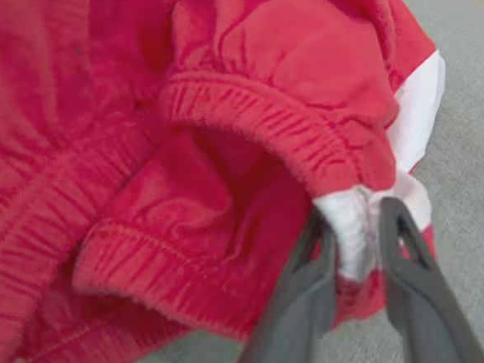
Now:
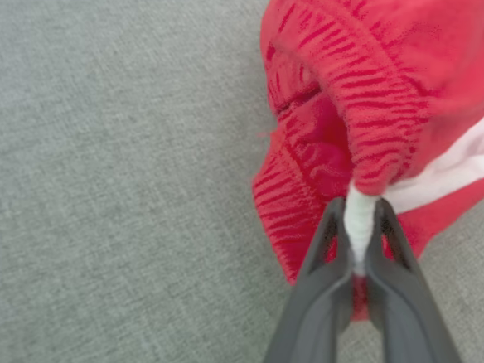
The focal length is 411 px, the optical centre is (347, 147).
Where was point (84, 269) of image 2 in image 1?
out of view
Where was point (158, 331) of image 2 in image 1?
out of view
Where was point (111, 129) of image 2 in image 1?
out of view
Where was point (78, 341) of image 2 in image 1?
out of view
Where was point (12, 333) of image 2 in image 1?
out of view
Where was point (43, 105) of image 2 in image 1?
out of view
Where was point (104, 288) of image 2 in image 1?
out of view
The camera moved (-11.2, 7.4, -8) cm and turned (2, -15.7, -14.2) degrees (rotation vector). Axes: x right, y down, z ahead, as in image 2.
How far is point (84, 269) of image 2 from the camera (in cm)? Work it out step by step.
In image 1: out of view, so can't triangulate
Depth: about 11.6 cm
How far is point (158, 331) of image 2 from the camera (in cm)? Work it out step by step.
In image 1: out of view, so can't triangulate
Depth: about 11.3 cm
